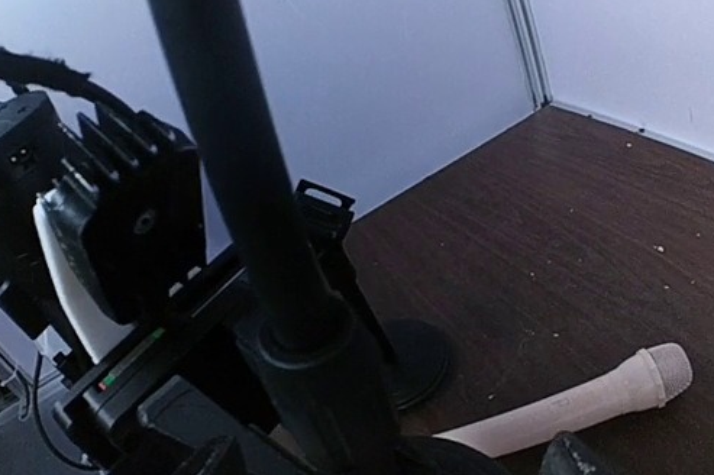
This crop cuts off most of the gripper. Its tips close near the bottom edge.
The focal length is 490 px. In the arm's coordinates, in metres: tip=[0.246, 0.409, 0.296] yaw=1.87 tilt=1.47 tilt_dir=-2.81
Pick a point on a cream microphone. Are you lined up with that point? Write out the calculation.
Cream microphone: pixel (656, 375)
Where the gripper would land if lowered vertically: (390, 462)
Gap right in the picture ≈ 0.130 m
Gap up in the picture ≈ 0.149 m
Picture right, in the arm's axes = (cos(yaw), sin(yaw)) = (cos(1.87), sin(1.87)) = (-0.295, 0.956)
Picture up, in the arm's axes = (-sin(yaw), cos(yaw)) = (-0.956, -0.295)
Move = gap right · picture right + gap up · picture up = 0.130 · (-0.295, 0.956) + 0.149 · (-0.956, -0.295) = (-0.181, 0.080) m
Goal = tip + move = (0.246, 0.409) + (-0.181, 0.080) = (0.065, 0.489) m
Distance to move = √((-0.181)² + 0.080²) = 0.198 m
Lined up (within 0.02 m)? 0.198 ≥ 0.02, so no
